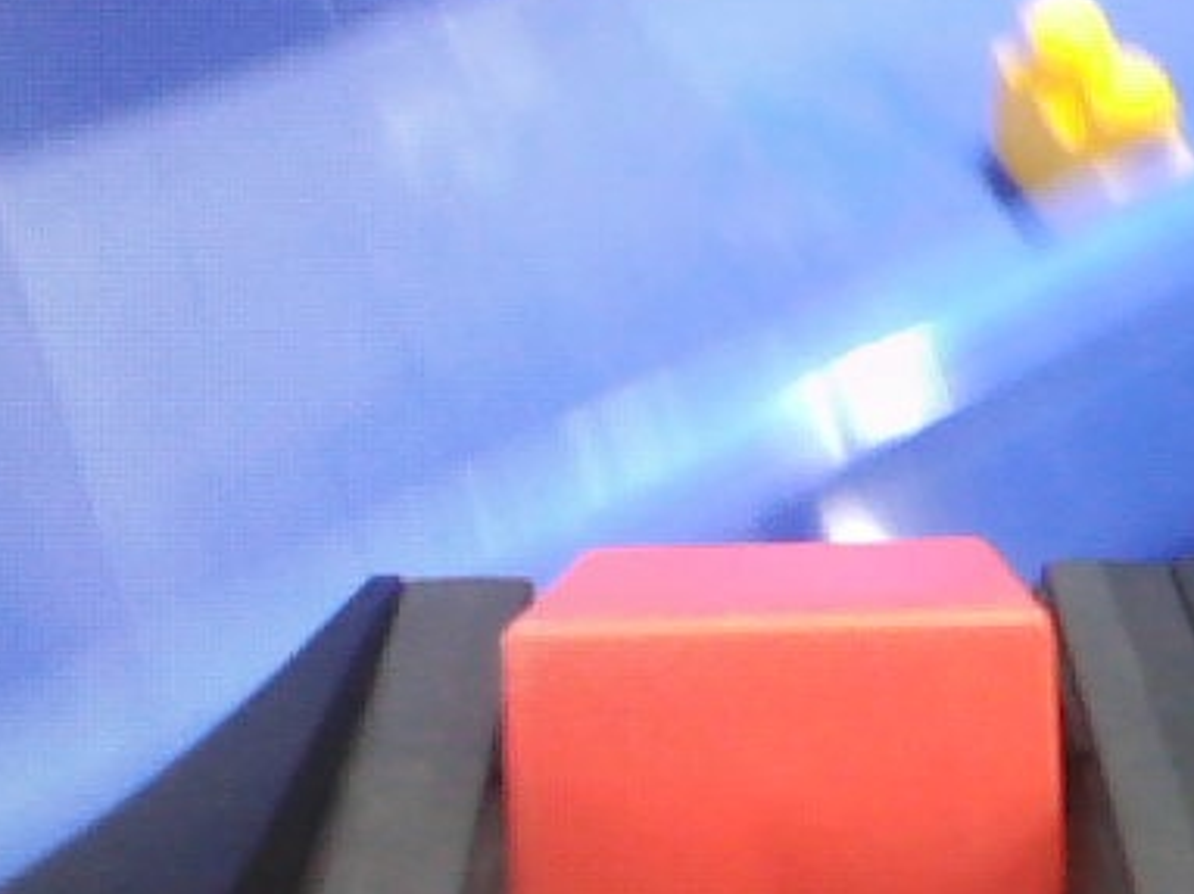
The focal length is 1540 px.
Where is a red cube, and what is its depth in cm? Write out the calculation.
Location: (777, 789)
Endpoints: (509, 819), (1064, 819)
Size in pixels = 1064 - 509 = 555 px
Real size ≈ 3.4 cm
Depth = focal length * real size / size in pixels = 1540 * 3.4 / 555 = 9.4 cm
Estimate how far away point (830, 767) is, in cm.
9.6
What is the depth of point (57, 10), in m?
0.48
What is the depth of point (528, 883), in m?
0.10
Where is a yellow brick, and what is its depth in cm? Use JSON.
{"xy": [1080, 107], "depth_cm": 45.1}
